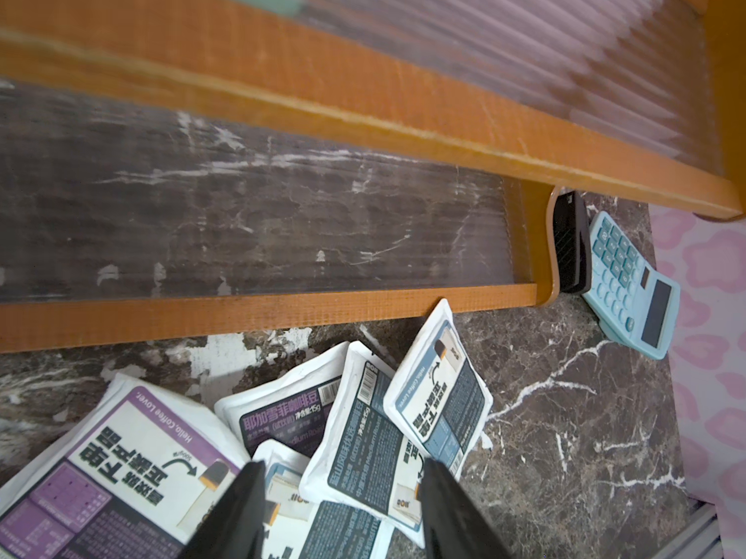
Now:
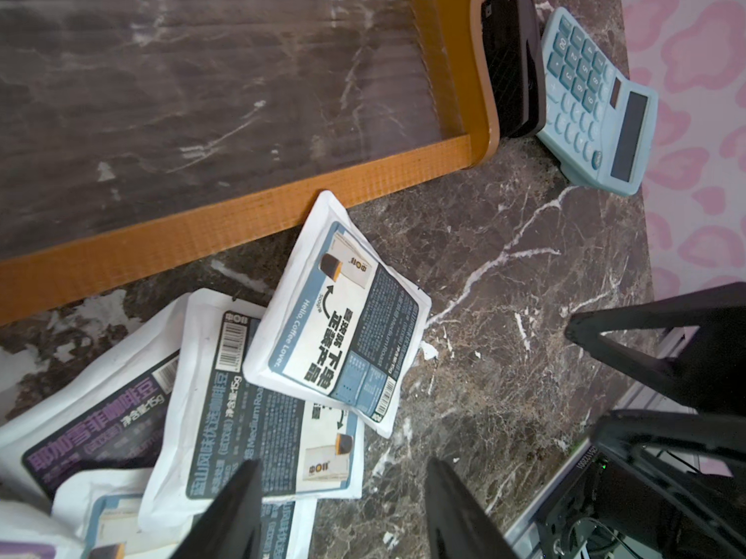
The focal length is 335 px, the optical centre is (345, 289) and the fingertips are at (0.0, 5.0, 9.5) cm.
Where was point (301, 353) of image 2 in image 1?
[414, 403]
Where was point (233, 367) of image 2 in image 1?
[366, 400]
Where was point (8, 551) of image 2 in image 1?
[235, 473]
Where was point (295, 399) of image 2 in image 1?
[397, 440]
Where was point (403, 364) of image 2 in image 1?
[469, 443]
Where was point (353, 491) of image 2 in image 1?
[420, 537]
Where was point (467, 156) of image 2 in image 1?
[533, 298]
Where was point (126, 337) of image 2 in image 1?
[308, 359]
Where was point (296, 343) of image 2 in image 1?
[413, 394]
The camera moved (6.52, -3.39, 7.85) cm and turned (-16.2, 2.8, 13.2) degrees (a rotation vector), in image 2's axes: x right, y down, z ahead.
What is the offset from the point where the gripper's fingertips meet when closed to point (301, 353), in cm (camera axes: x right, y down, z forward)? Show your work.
Match in image 1: (414, 403)
Lens distortion: small
Without the rotation = (414, 403) rotated by (16.2, -2.8, -13.2) degrees = (407, 289)
Shift in x = 407 - 301 = 106 px
Pixels from centre = 407 - 345 = 62 px
Depth = (focal length × move right - pixels from centre × move ahead) / shift = (335 × 6.52 - 62 × 7.85) / 106 = (2184.2 - 486.7) / 106 = 1697.5 / 106 = 16.0 cm
Right of the camera ≈ -2.1 cm
Down from the camera ≈ 2.8 cm
Offset = (right, down, depth) - fingertips = (-2.1, 2.8, 16.0) - (0.0, 5.0, 9.5) = (-2.1, -2.2, 6.5) cm
If I closed now, would that point be between the fingertips? no
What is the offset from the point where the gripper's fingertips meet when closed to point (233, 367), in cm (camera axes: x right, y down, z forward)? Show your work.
Match in image 1: (366, 400)
Lens distortion: small
Without the rotation = (366, 400) rotated by (16.2, -2.8, -13.2) degrees = (362, 297)
Shift in x = 362 - 233 = 129 px
Pixels from centre = 362 - 345 = 17 px
Depth = (focal length × move right - pixels from centre × move ahead) / shift = (335 × 6.52 - 17 × 7.85) / 129 = (2184.2 - 133.45) / 129 = 2050.75 / 129 = 15.9 cm
Right of the camera ≈ -5.3 cm
Down from the camera ≈ 3.4 cm
Offset = (right, down, depth) - fingertips = (-5.3, 3.4, 15.9) - (0.0, 5.0, 9.5) = (-5.3, -1.6, 6.4) cm
If I closed now, would that point be between the fingertips? no
